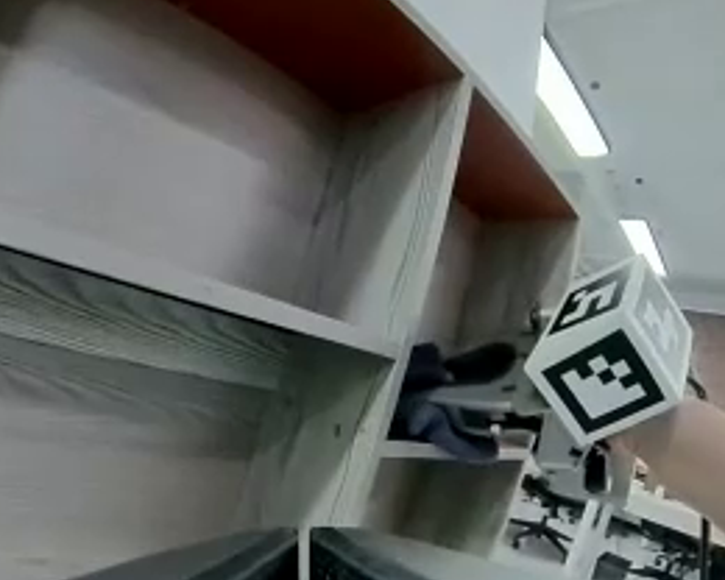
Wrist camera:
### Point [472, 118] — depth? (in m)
0.351 m

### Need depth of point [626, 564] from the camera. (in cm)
195.2 cm

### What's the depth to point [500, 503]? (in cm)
43.6 cm

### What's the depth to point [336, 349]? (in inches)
12.2 in

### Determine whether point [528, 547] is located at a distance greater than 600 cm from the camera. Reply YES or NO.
NO

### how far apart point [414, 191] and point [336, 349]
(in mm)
130 mm

